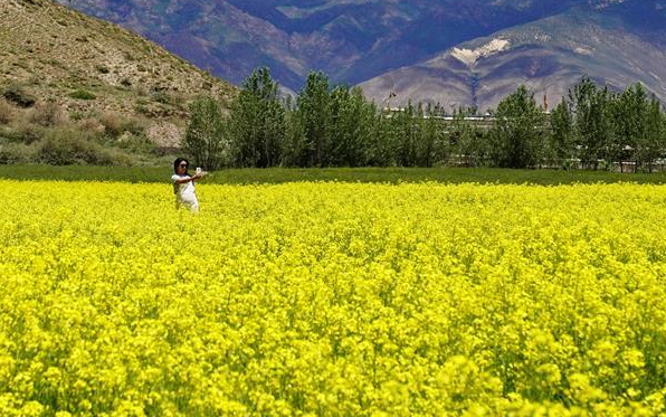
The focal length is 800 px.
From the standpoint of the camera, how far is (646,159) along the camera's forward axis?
6830 cm

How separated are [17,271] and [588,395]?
958 cm

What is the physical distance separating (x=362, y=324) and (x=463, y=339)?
1241mm

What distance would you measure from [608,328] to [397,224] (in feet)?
31.6

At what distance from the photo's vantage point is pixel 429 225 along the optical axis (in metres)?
19.3

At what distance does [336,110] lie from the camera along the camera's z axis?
59.1 meters

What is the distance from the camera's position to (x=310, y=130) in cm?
5870

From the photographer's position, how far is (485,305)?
11.5 meters

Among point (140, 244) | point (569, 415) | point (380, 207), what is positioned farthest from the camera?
point (380, 207)

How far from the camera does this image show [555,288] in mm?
11340

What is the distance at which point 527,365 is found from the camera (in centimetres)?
905

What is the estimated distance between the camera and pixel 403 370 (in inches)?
328

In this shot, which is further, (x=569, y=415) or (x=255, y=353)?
(x=255, y=353)

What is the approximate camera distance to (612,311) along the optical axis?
10.1 meters

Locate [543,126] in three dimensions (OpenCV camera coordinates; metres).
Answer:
(17.58, -6.81, 66.87)

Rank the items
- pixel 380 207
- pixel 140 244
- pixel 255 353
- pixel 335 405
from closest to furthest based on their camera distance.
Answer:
1. pixel 335 405
2. pixel 255 353
3. pixel 140 244
4. pixel 380 207

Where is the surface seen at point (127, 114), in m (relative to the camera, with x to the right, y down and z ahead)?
(-20.06, -9.18, 77.69)

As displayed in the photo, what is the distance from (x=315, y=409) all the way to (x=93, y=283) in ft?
21.2

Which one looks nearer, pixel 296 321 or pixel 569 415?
pixel 569 415

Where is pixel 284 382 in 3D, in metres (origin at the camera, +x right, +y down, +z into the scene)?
(-0.50, 1.77, 8.09)

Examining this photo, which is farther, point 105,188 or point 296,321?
point 105,188

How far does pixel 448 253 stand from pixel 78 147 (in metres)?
44.9

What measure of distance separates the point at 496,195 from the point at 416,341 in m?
20.2
